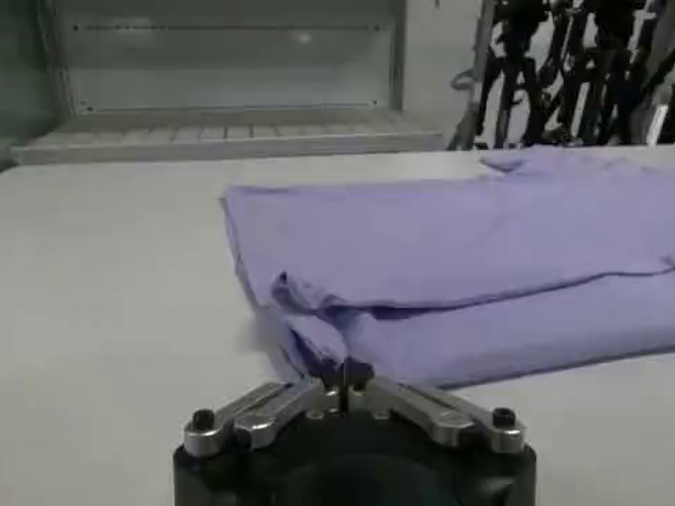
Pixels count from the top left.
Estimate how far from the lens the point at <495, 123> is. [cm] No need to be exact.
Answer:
123 centimeters.
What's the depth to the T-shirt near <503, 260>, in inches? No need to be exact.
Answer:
14 inches.
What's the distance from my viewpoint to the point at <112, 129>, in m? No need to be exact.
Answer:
1.02 meters.
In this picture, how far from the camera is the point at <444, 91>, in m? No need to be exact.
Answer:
1.35 meters.
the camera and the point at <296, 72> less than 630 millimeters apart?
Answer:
No.
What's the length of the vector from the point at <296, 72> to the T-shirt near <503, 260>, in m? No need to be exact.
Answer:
1.07 meters.
